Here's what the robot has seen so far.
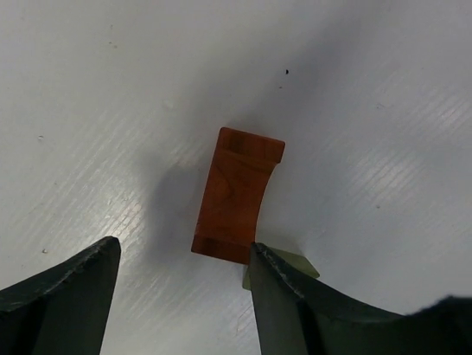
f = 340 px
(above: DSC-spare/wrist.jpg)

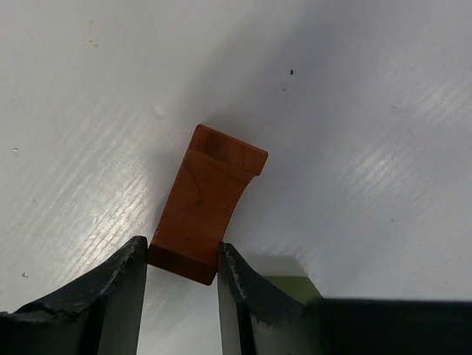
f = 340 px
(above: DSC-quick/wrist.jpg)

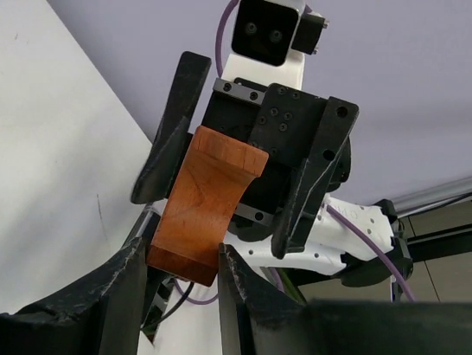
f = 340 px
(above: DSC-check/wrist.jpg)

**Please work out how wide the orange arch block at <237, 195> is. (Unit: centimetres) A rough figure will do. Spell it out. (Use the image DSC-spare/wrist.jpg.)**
three centimetres

